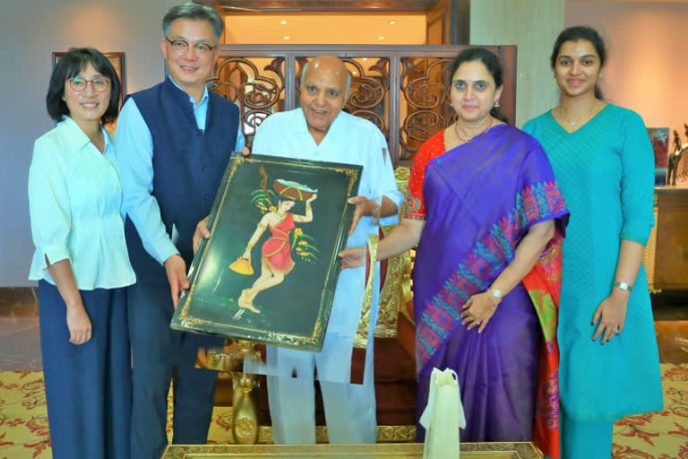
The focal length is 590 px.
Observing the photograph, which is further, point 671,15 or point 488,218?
point 671,15

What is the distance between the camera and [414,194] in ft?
6.53

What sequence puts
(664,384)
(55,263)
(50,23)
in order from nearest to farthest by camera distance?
1. (55,263)
2. (664,384)
3. (50,23)

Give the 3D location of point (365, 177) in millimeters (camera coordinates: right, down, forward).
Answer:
(70, -175, 1984)

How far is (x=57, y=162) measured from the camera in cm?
176

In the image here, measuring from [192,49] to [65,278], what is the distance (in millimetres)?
786

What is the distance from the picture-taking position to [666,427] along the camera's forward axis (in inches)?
116

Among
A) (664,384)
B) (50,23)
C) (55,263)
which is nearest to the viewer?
(55,263)

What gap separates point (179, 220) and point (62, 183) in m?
0.36

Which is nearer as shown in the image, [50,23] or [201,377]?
[201,377]

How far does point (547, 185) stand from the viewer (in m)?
1.80

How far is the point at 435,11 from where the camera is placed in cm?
391

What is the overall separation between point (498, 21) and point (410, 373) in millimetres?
1953

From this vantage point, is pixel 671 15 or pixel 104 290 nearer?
pixel 104 290

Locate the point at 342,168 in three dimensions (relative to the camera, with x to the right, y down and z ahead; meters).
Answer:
(0.00, -0.17, 1.71)

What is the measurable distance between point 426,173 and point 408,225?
20 centimetres

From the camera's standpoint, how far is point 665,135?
5582 mm

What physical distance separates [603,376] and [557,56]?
110 centimetres

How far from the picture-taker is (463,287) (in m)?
1.87

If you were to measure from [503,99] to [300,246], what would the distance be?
1669 mm

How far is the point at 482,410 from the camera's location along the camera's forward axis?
189 centimetres

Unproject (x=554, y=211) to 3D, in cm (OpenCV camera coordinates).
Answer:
(63, -5, 178)

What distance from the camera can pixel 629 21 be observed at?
5562 millimetres
